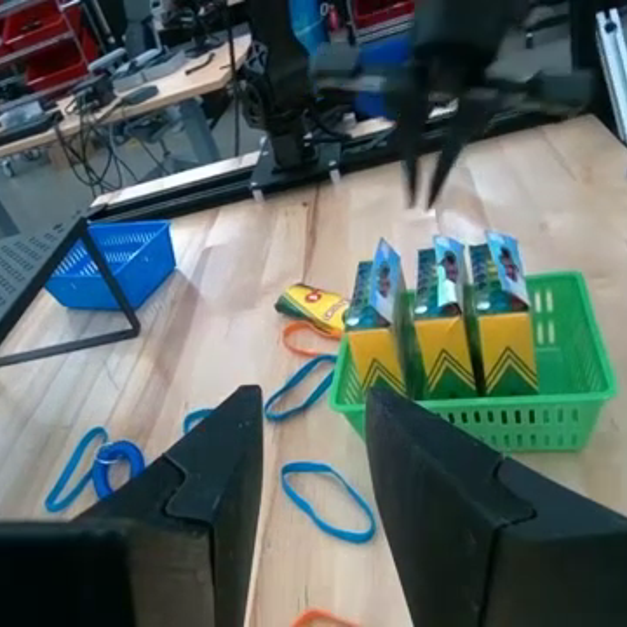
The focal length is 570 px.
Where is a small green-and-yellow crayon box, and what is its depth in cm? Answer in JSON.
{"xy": [444, 357], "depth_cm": 31.5}
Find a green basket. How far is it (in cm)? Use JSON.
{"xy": [546, 420], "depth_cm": 30.4}
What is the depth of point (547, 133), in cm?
64.8
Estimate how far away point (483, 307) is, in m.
0.295
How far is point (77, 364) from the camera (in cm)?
58.6
